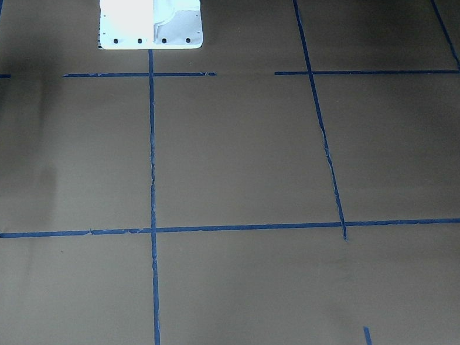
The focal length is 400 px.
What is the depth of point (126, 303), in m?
0.774
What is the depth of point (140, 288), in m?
0.787
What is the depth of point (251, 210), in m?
0.863
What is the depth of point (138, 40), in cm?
101.9
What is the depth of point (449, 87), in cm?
102.0
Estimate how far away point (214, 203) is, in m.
0.863
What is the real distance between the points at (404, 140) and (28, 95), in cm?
89.4
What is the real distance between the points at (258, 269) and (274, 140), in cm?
30.2
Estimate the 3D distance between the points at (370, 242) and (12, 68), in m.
0.910
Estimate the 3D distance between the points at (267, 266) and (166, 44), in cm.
59.8
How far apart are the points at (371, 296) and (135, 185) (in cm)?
52.8
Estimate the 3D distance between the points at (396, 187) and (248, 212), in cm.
34.0
